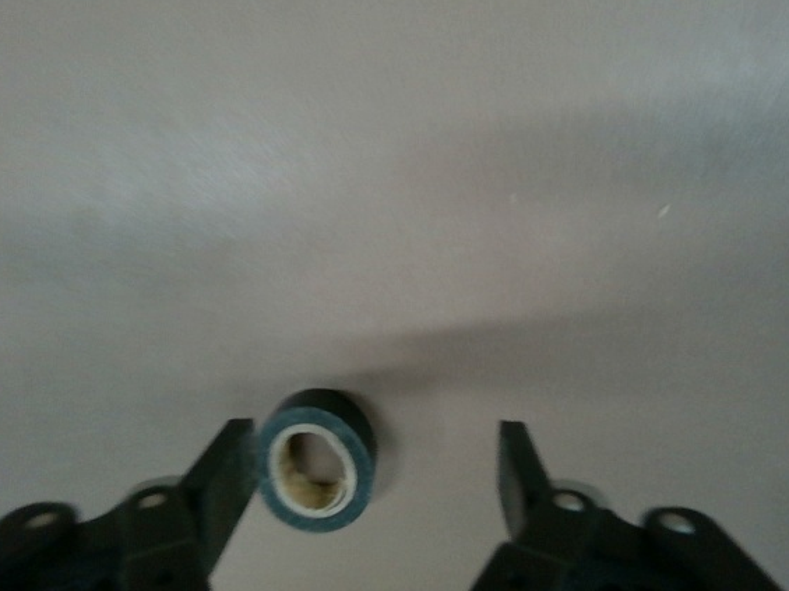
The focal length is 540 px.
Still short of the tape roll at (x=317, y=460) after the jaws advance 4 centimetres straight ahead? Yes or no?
Yes.

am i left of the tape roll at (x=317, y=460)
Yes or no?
No.

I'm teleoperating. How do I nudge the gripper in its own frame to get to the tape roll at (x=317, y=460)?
2.9 centimetres left, 2.8 centimetres down and 6.4 centimetres forward.

